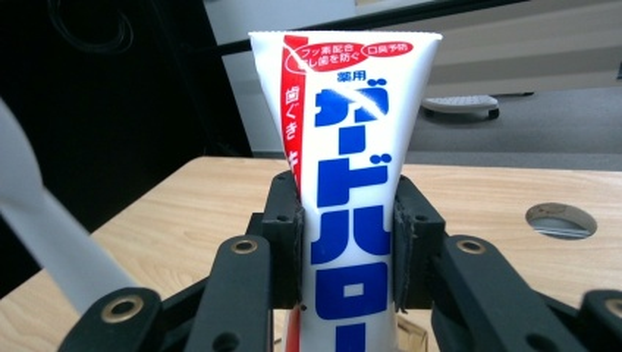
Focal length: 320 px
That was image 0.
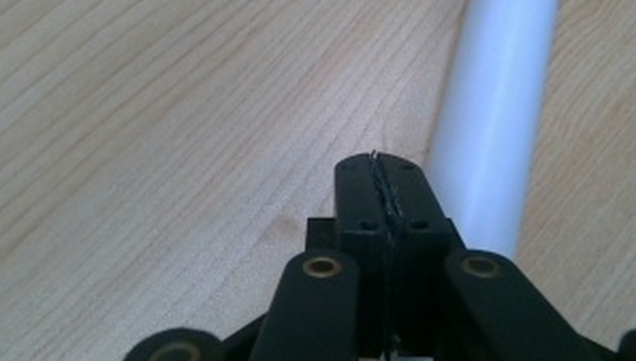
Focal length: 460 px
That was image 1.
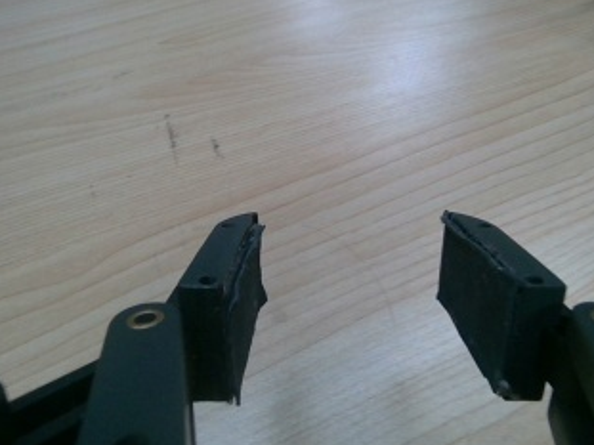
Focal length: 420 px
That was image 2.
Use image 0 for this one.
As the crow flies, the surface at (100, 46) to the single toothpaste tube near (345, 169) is 53.0 inches.
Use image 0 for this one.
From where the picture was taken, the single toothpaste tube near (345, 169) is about 3.2 inches away.
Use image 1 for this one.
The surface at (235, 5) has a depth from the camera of 5.8 inches.
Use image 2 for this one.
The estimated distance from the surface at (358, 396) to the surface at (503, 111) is 6.5 inches.
